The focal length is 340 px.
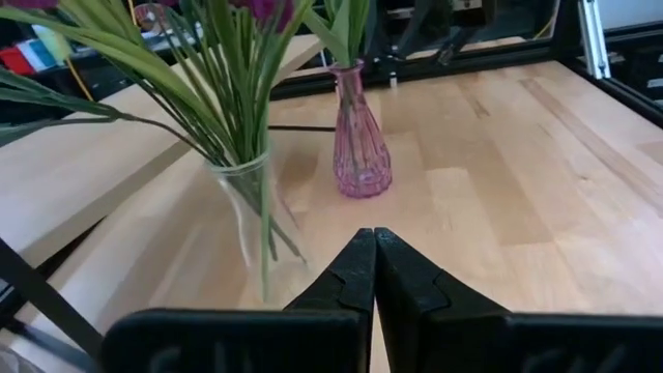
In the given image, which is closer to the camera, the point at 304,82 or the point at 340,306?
the point at 340,306

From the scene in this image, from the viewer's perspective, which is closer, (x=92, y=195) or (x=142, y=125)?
(x=92, y=195)

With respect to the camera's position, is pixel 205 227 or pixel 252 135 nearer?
pixel 252 135

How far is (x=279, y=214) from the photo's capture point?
0.258 metres

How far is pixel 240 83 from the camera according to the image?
0.180 meters

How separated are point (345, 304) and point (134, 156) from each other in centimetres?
23.0

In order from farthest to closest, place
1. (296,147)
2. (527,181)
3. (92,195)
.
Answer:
(296,147) > (527,181) > (92,195)

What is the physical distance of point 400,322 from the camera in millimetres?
75

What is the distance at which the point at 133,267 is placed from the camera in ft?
1.181

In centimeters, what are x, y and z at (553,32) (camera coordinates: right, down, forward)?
(39.0, -28.0, 59.0)

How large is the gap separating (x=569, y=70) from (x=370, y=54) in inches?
16.28

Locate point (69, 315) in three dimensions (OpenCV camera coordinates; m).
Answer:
(-0.152, 0.072, 0.191)

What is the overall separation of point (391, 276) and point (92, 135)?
0.314 metres

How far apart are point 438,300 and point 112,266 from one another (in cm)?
40.9

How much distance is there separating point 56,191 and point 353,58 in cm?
25.6

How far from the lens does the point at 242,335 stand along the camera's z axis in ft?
0.115

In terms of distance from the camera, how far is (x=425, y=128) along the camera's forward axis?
492 millimetres

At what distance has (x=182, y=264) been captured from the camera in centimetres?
35.2

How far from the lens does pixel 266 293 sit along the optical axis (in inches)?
11.49

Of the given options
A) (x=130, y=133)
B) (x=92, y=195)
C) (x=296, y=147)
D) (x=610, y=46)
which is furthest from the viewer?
(x=610, y=46)

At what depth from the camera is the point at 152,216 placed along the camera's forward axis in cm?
43.4

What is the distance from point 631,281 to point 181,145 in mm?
354

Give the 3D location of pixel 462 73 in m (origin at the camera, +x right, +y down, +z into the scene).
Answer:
(0.244, -0.223, 0.637)
